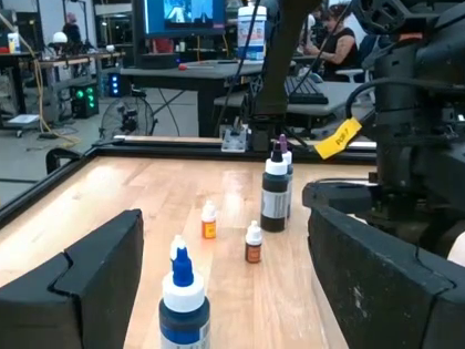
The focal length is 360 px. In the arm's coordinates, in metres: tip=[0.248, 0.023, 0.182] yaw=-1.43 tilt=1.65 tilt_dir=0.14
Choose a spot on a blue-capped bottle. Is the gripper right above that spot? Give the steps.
Blue-capped bottle: pixel (185, 303)
Going straight down, the gripper lands: below the picture
Gap right in the picture ≈ -0.015 m
Gap up in the picture ≈ 0.093 m
Picture right, in the arm's axes = (cos(yaw), sin(yaw)) = (cos(-1.43), sin(-1.43)) = (0.140, -0.990)
Picture up, in the arm's axes = (-sin(yaw), cos(yaw)) = (0.990, 0.140)
Move = gap right × picture right + gap up × picture up = -0.015 × (0.140, -0.990) + 0.093 × (0.990, 0.140) = (0.090, 0.028) m
Goal = tip + move = (0.248, 0.023) + (0.090, 0.028) = (0.338, 0.051) m
Length of the move = √(0.090² + 0.028²) = 0.094 m
Lined up (within 0.02 m)? 0.094 ≥ 0.02, so no
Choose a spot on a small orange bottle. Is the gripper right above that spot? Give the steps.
Small orange bottle: pixel (207, 211)
Going straight down, the gripper lands: below the picture
Gap right in the picture ≈ 0.010 m
Gap up in the picture ≈ 0.332 m
Picture right, in the arm's axes = (cos(yaw), sin(yaw)) = (cos(-1.43), sin(-1.43)) = (0.140, -0.990)
Picture up, in the arm's axes = (-sin(yaw), cos(yaw)) = (0.990, 0.140)
Move = gap right × picture right + gap up × picture up = 0.010 × (0.140, -0.990) + 0.332 × (0.990, 0.140) = (0.330, 0.037) m
Goal = tip + move = (0.248, 0.023) + (0.330, 0.037) = (0.578, 0.060) m
Length of the move = √(0.330² + 0.037²) = 0.332 m
Lined up (within 0.02 m)? 0.332 ≥ 0.02, so no
